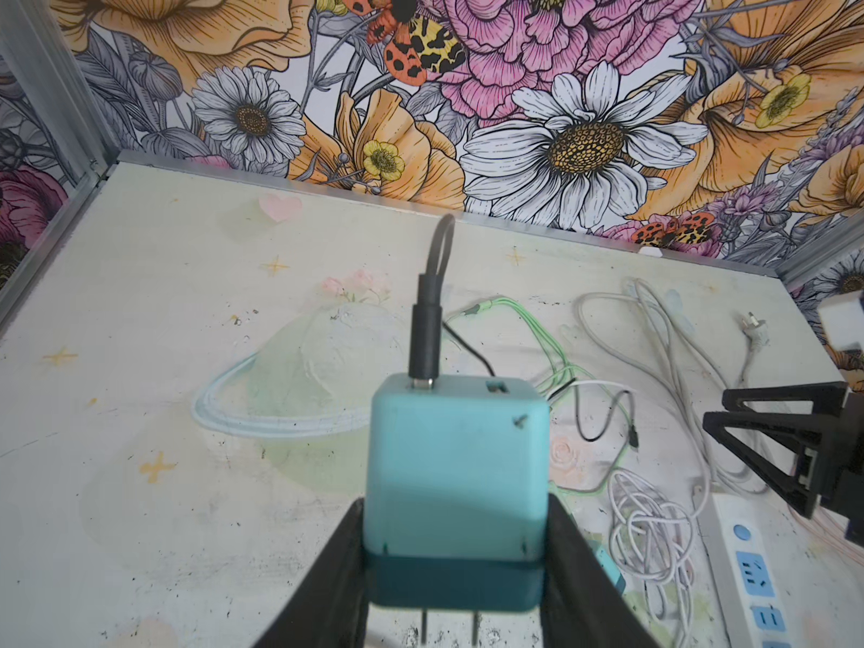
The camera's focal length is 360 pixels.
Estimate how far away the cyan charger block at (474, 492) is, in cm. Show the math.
Physical span: about 4.0 cm
Edge pixels: (367, 488), (547, 496)
Span in pixels = sqrt((547 - 367)^2 + (496 - 488)^2) = 180 px
Depth = focal length * physical span / span in pixels = 360 * 4.0 / 180 = 8.0 cm
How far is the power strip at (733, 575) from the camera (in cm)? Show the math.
Physical span: about 5.8 cm
Edge pixels: (713, 581), (769, 566)
Span in pixels = sqrt((769 - 713)^2 + (581 - 566)^2) = 58 px
Depth = focal length * physical span / span in pixels = 360 * 5.8 / 58 = 36.0 cm
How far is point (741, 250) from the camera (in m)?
0.722
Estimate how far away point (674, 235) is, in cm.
67.4
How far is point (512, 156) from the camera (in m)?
0.528
